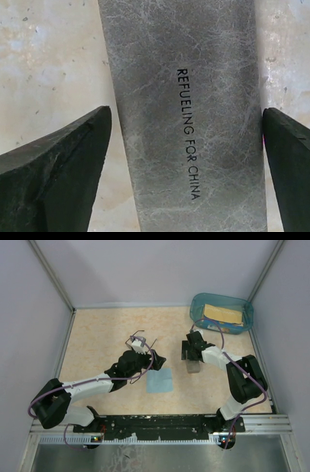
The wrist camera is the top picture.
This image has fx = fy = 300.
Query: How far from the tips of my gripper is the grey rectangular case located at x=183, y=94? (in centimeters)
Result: 2 cm.
